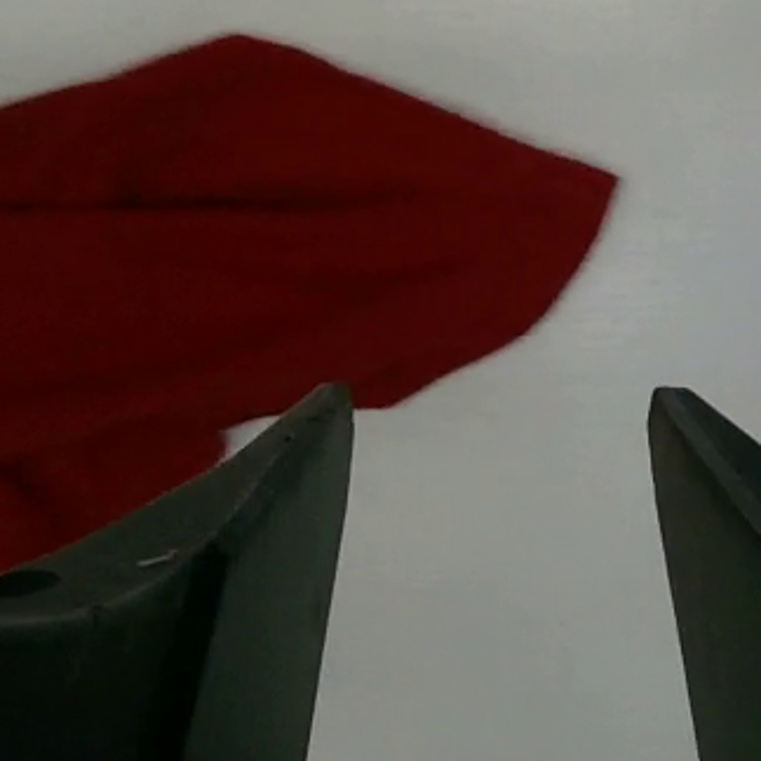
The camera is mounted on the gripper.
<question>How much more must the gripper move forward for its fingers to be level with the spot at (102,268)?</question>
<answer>Roughly 0.141 m.</answer>
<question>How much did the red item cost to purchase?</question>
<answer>The price of the red item cannot be determined from the photo.</answer>
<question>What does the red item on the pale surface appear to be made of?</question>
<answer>Fabric</answer>
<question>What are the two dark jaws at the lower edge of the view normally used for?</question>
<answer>They are normally used for grasping and holding objects.</answer>
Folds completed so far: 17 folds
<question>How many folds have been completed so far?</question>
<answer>So far, 17 folds have been completed.</answer>
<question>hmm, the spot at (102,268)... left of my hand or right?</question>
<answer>Left.</answer>
